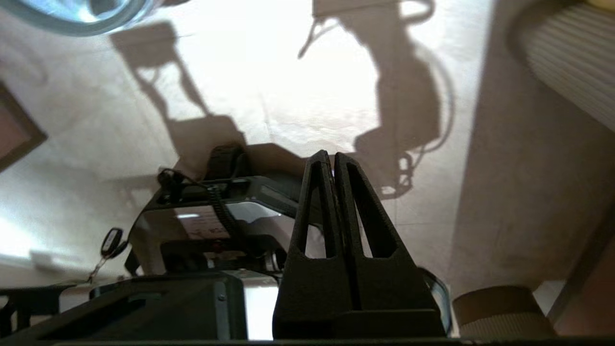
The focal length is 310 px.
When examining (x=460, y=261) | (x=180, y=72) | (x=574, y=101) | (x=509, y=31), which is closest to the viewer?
(x=574, y=101)

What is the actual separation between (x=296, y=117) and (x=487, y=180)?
521mm

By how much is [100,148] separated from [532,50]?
1.01 meters

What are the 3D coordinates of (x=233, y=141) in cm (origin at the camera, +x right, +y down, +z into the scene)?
(-19.3, -8.5, 79.7)

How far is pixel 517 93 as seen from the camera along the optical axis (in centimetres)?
66.6

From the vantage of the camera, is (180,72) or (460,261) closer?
(180,72)

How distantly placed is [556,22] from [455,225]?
57.4cm

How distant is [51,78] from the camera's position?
734mm

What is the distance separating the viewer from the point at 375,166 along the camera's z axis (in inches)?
31.79

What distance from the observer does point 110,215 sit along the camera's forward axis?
3.319 feet

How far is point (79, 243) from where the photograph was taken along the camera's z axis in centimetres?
112.2

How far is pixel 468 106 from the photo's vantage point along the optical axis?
2.272ft

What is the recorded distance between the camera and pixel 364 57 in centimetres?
64.6

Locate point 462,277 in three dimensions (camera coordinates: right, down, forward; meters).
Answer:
(0.514, 0.342, 1.034)

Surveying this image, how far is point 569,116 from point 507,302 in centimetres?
63.8

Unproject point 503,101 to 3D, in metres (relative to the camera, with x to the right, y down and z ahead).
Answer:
(0.429, -0.160, 0.679)

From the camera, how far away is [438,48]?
2.042ft

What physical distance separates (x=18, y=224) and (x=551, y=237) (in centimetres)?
173.5

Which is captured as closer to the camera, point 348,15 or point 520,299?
point 348,15

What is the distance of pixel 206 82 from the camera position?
70.6cm

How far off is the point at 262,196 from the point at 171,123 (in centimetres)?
35.9

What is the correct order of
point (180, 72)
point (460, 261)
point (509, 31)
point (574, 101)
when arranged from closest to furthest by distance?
point (574, 101) → point (509, 31) → point (180, 72) → point (460, 261)
